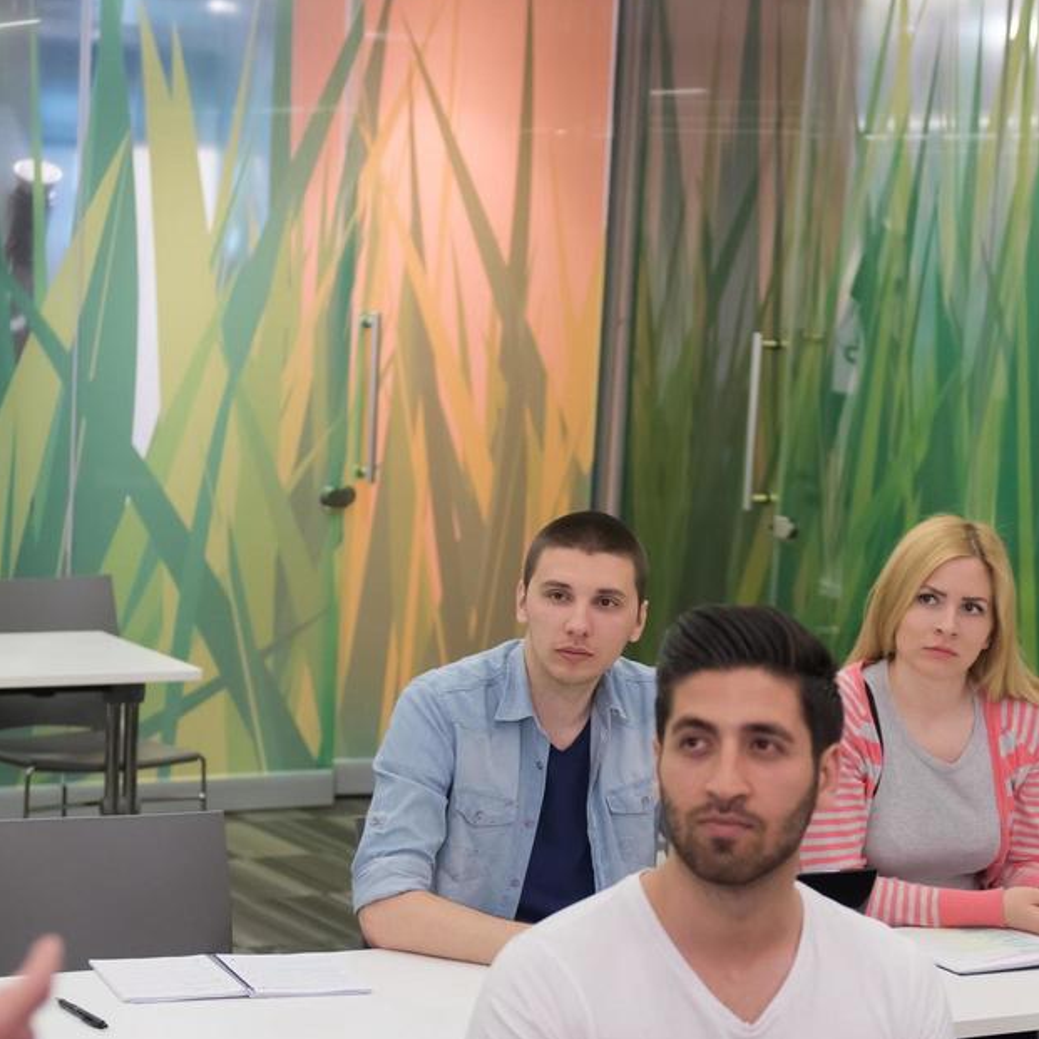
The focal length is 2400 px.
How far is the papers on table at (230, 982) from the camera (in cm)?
335.7
